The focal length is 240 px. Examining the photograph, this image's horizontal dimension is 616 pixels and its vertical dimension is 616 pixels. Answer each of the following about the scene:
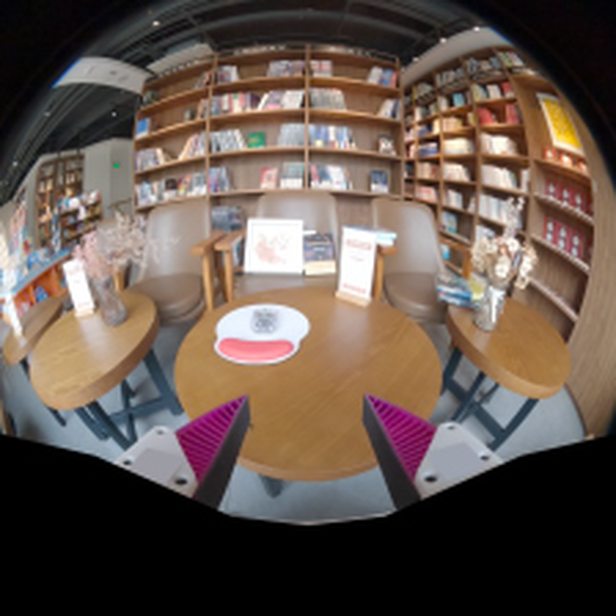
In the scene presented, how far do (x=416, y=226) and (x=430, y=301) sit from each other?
55.0 cm

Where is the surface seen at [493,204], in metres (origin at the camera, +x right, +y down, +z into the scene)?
(1.880, -1.036, 1.705)

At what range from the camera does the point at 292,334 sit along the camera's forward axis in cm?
57.8

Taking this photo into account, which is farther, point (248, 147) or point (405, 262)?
point (248, 147)

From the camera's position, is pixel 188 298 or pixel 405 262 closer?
pixel 188 298

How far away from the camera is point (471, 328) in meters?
0.61

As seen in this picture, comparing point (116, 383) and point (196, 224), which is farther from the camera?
point (196, 224)

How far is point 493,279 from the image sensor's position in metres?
0.53

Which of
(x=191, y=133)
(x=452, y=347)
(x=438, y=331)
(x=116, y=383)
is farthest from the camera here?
(x=191, y=133)

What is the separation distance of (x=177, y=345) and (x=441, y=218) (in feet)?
11.00

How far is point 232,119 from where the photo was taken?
160.9 cm

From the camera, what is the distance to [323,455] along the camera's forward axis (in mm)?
311

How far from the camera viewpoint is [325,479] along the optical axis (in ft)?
0.98

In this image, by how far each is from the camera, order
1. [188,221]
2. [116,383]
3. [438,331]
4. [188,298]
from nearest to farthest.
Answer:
[116,383] < [188,298] < [188,221] < [438,331]

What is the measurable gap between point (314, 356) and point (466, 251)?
3.851 feet

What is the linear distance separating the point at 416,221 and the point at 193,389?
55.02 inches

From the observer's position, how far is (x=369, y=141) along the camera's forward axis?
1.94 m

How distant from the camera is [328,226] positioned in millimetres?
1258

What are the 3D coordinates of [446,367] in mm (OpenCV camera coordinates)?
(636, 276, 949)

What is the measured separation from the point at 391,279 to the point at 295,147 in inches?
55.94

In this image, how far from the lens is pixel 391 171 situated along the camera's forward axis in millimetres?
2067

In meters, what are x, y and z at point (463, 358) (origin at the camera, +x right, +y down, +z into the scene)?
(0.963, 0.322, 1.245)

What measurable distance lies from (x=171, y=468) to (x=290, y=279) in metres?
1.10
